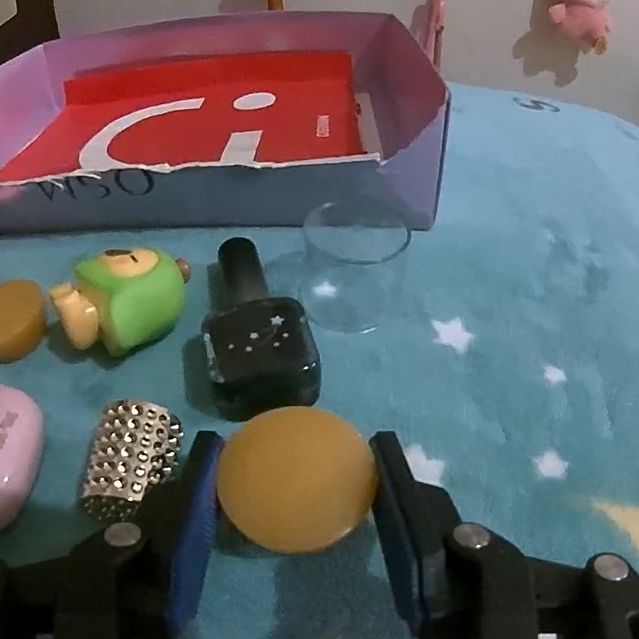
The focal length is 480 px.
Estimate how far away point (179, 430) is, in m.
0.130
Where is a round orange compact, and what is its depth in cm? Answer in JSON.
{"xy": [294, 471], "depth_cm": 10.7}
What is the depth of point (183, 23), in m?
0.336
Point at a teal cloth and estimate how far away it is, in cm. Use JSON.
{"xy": [635, 368], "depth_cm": 15.4}
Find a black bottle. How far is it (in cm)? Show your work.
Location: (260, 343)
Edge pixels: (203, 337), (305, 313)
Apparent size = √((305 − 203)² + (337 − 313)²) = 105 px
Real size ≈ 3.3 cm
Distance from the camera = focal length × real size / apparent size = 480 × 3.3 / 105 = 15.1 cm
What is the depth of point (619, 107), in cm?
102.2
